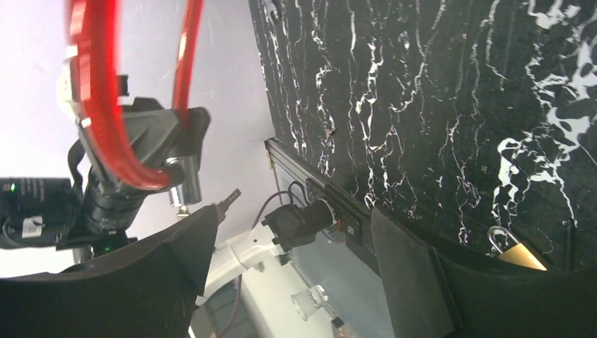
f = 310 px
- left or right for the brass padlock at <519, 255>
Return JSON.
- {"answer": "right"}
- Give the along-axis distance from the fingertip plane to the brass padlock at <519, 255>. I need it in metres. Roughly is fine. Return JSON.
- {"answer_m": 0.04}
